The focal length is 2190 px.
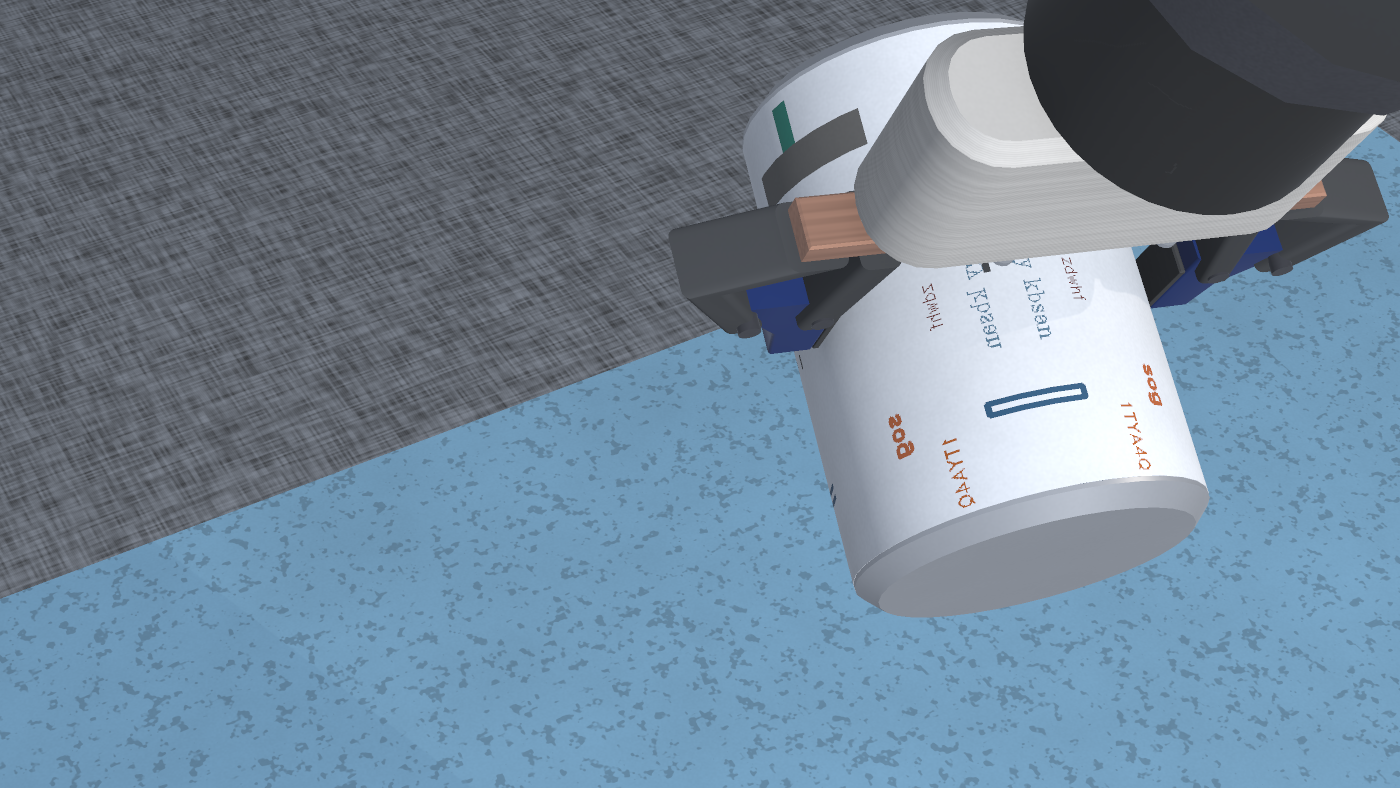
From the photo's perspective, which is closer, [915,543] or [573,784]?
[915,543]

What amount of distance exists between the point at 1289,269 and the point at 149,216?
1654 millimetres

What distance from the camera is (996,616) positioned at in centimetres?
58.0

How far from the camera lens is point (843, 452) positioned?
0.438 metres

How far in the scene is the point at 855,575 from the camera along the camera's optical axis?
44.0 centimetres

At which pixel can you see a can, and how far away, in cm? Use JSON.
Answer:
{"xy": [975, 379], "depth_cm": 42.0}

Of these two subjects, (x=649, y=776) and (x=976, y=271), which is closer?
(x=976, y=271)

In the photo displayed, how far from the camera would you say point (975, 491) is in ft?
1.358

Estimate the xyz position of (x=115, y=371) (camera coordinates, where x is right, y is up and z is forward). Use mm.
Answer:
(-487, 19, 1821)

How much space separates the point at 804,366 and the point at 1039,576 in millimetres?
66

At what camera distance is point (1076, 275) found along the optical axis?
0.430 m

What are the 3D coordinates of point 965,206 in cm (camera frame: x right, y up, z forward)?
(4.5, 3.2, 37.2)

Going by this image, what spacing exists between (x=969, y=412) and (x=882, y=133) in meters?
0.063

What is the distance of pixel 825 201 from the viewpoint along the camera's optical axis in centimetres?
39.8

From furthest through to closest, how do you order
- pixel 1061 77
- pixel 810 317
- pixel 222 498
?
pixel 222 498 → pixel 810 317 → pixel 1061 77

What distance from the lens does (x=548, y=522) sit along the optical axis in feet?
1.976

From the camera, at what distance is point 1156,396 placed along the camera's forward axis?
429 mm

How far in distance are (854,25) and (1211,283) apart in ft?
5.998
